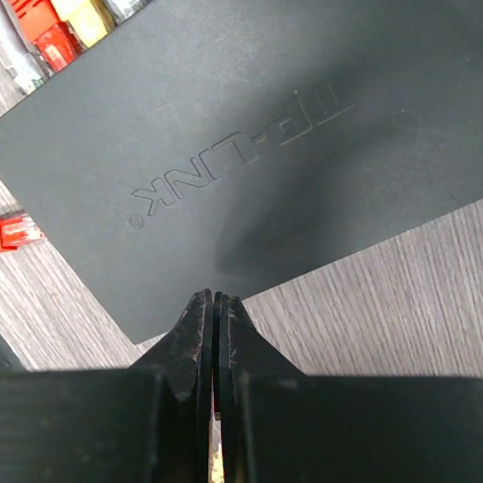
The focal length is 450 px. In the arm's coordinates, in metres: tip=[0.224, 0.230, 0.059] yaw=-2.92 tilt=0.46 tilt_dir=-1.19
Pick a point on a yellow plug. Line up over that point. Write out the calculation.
Yellow plug: pixel (79, 7)
Going straight down, the gripper lands at: (223, 278)
Error right in the image ~ -0.046 m
Error up in the image ~ 0.089 m
Image right, in the arm's axes = (cos(yaw), sin(yaw)) = (cos(-2.92), sin(-2.92)) = (-0.976, -0.220)
Image up, in the arm's axes = (-sin(yaw), cos(yaw)) = (0.220, -0.976)
Move = error right * image right + error up * image up = -0.046 * (-0.976, -0.220) + 0.089 * (0.220, -0.976) = (0.064, -0.077) m
New position = tip + move = (0.224, 0.230) + (0.064, -0.077) = (0.288, 0.153) m
Length of the move = sqrt(0.064**2 + (-0.077)**2) = 0.100 m
Lined up to begin with (within 0.02 m)? 0.100 >= 0.02, so no
